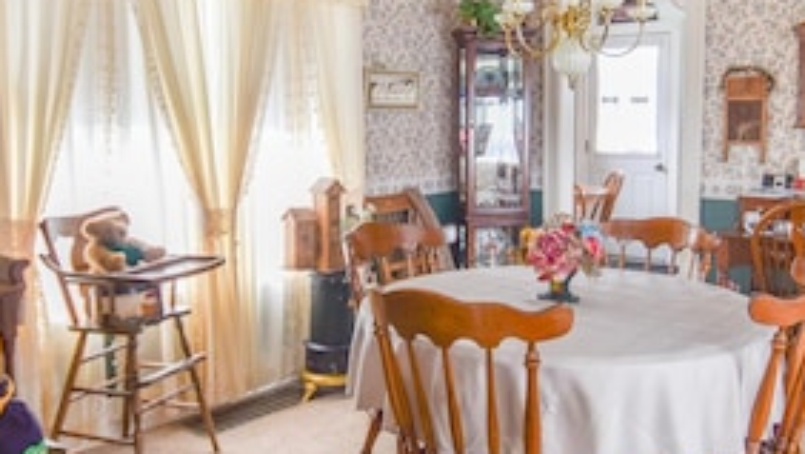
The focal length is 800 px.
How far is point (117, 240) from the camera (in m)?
3.157
